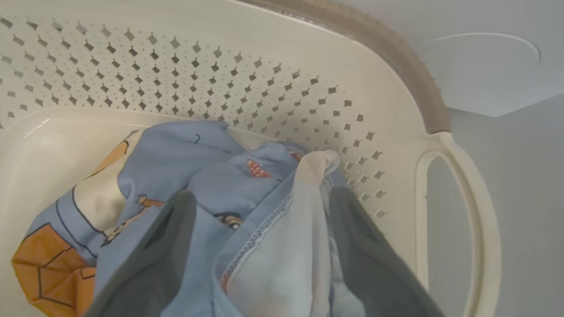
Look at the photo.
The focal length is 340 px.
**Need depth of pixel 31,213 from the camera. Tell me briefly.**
Around 232 mm.

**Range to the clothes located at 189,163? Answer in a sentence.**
It's about 219 mm away.

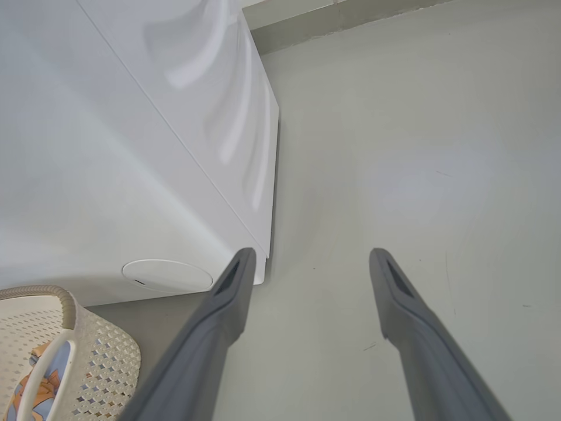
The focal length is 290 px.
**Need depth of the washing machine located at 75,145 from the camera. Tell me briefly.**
Around 195 mm.

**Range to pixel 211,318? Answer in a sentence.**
It's about 73 mm away.

